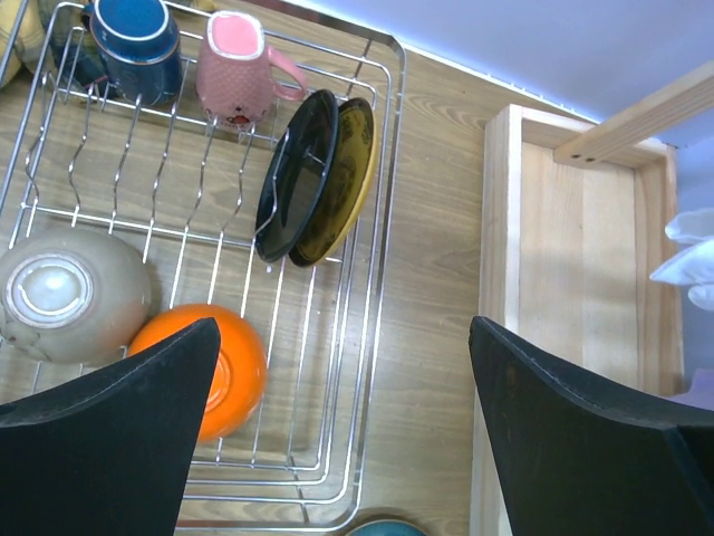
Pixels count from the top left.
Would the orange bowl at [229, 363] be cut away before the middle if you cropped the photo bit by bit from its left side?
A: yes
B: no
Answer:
A
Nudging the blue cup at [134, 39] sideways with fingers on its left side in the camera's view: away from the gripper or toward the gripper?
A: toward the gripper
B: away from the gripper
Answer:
A
